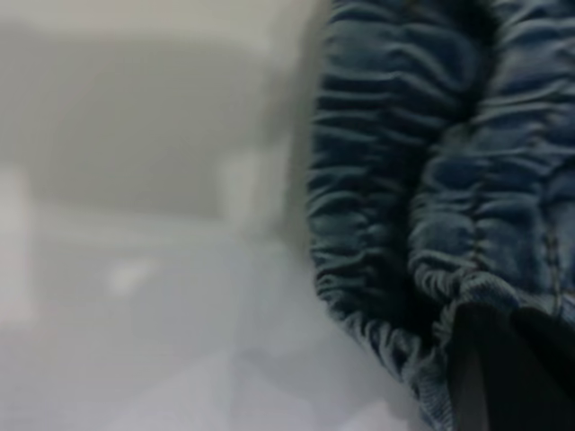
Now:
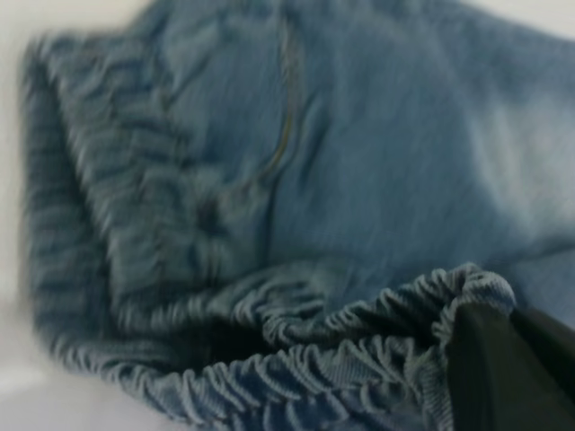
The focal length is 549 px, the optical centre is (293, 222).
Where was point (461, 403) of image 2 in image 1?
on the gripper
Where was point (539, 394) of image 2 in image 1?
on the gripper
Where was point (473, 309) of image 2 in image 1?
on the gripper
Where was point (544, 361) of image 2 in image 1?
on the gripper
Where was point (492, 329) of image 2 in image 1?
on the gripper
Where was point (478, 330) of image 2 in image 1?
on the gripper
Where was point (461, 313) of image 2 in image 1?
on the gripper
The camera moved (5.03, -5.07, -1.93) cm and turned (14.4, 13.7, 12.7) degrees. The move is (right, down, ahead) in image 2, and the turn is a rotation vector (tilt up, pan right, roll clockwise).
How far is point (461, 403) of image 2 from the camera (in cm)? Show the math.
In image 1: it moves with the camera, so can't triangulate
Estimated depth ≈ 11.7 cm
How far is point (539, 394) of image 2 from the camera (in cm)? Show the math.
In image 1: it moves with the camera, so can't triangulate
Estimated depth ≈ 9.0 cm
